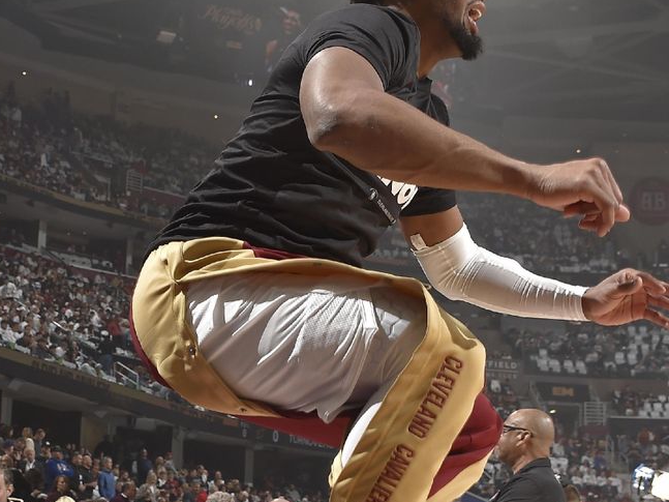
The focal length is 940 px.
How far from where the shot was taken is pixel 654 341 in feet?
86.0

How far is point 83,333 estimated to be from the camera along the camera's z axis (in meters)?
18.0

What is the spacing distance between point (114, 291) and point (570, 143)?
1543 cm

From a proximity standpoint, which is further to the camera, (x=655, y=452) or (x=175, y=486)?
(x=655, y=452)

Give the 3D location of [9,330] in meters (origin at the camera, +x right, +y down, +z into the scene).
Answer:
(-5.47, 1.34, 16.03)

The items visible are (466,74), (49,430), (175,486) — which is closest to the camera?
(175,486)

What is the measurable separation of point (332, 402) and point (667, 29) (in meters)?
25.7

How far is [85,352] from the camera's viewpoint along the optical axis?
1753 cm

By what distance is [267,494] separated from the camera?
18.4 metres

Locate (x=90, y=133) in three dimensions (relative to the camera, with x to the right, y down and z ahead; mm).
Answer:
(-6089, -2944, 23597)

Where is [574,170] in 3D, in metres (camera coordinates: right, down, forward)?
(0.33, -0.11, 1.27)

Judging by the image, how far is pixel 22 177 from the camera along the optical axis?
66.5 ft

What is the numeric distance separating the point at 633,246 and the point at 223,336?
28.9 m

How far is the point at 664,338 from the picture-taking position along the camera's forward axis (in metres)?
26.2

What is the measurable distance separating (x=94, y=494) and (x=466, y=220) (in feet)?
51.4

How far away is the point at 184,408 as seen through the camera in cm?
1849

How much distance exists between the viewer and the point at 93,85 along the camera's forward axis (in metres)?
25.0

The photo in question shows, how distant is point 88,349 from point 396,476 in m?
17.1

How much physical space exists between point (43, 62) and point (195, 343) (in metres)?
24.3

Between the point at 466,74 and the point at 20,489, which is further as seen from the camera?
the point at 466,74

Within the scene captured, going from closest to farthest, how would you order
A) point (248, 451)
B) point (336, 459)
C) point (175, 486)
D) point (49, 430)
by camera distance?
point (336, 459) → point (175, 486) → point (49, 430) → point (248, 451)

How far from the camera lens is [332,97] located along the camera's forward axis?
4.16 ft

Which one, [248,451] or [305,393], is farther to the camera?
[248,451]
